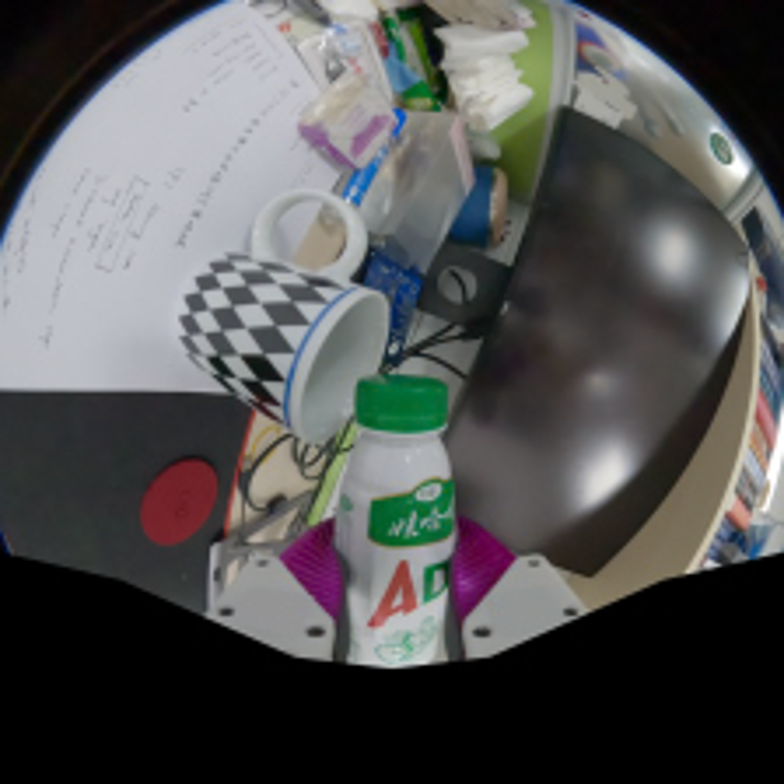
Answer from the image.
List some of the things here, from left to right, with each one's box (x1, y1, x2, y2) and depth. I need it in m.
1. red round coaster: [140, 458, 217, 546], 0.180 m
2. checkered mug: [178, 256, 388, 444], 0.104 m
3. clear plastic box: [360, 112, 472, 273], 0.214 m
4. blue tape roll: [448, 168, 494, 248], 0.339 m

